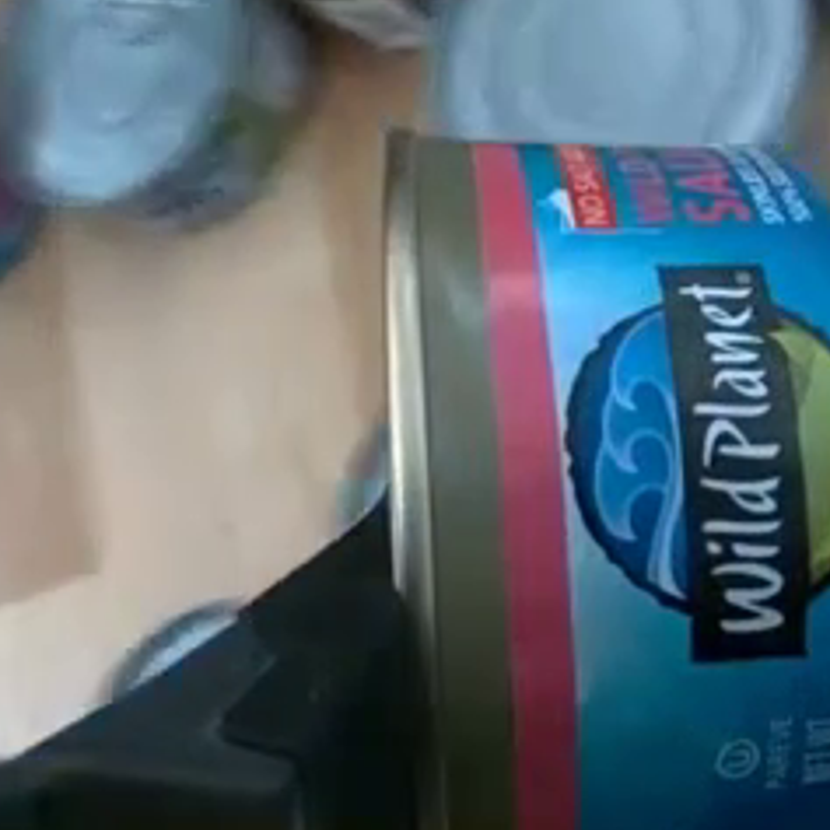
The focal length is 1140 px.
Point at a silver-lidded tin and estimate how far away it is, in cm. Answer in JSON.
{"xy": [625, 15], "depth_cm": 25.2}
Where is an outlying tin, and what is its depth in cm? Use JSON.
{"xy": [681, 488], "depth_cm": 8.4}
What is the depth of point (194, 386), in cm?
31.2
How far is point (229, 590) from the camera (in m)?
0.294
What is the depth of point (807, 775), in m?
0.086
